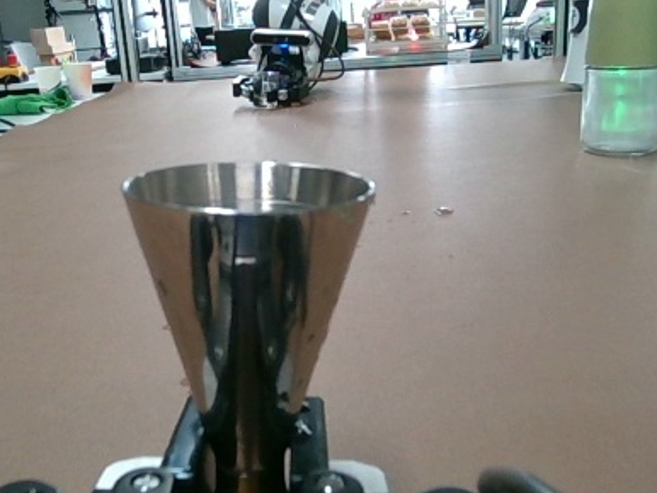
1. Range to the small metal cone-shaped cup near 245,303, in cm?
Around 10.4cm.
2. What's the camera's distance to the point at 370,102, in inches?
I'd say 44.8in.
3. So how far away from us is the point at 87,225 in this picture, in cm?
I'd estimate 52.4cm.
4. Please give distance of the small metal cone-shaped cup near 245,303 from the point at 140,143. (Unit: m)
It comes to 0.819m.
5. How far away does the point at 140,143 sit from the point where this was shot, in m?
Roughly 0.872m.
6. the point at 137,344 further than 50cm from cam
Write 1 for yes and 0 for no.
0
